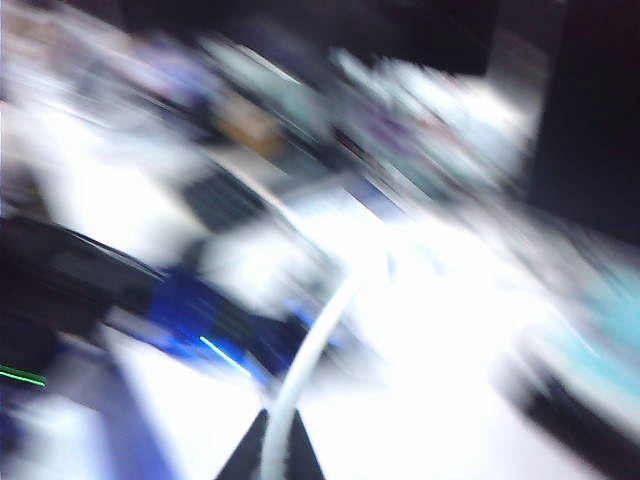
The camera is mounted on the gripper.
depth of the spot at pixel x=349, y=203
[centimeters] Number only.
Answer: 87.9
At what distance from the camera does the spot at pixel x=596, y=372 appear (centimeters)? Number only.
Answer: 43.5
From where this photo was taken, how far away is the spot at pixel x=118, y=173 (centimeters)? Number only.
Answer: 115.7
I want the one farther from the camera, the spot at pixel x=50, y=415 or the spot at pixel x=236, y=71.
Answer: spot at pixel x=236, y=71
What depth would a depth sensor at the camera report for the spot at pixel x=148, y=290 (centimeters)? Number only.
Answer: 34.6
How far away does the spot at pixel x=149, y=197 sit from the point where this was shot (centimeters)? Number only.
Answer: 102.9
